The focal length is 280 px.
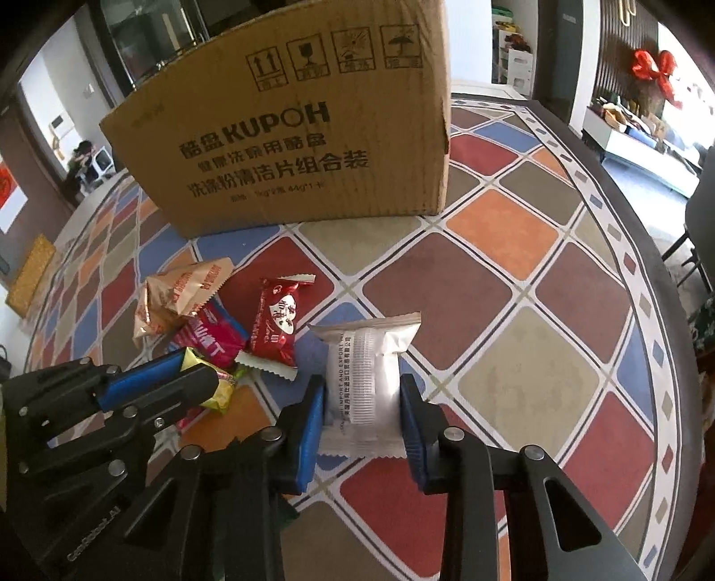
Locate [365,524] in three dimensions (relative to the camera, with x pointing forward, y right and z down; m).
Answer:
(0.099, 0.002, 0.100)

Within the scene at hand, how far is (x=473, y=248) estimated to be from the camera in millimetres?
163

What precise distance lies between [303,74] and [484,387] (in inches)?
6.92

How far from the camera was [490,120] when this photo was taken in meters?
0.260

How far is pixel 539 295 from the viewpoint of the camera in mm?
140

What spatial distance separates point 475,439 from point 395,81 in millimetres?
149

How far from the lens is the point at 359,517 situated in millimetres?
101

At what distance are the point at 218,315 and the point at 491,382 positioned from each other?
158mm

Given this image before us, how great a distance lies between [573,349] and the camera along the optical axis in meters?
0.121

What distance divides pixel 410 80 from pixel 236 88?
3.43 inches

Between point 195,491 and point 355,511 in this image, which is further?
point 355,511

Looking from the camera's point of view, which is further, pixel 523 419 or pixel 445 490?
pixel 523 419

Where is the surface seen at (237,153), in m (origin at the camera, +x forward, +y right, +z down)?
(0.137, -0.076, -0.095)

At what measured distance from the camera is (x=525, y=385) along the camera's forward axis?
0.118m

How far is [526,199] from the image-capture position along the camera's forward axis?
18.0 cm

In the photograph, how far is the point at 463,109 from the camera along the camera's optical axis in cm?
28.4

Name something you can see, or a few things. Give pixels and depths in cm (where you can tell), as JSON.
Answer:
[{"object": "table", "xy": [527, 358], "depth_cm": 12.5}, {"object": "red bow", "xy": [655, 67]}, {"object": "white pillow pack", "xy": [364, 371], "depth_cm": 10.4}]

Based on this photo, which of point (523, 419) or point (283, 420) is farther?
point (523, 419)
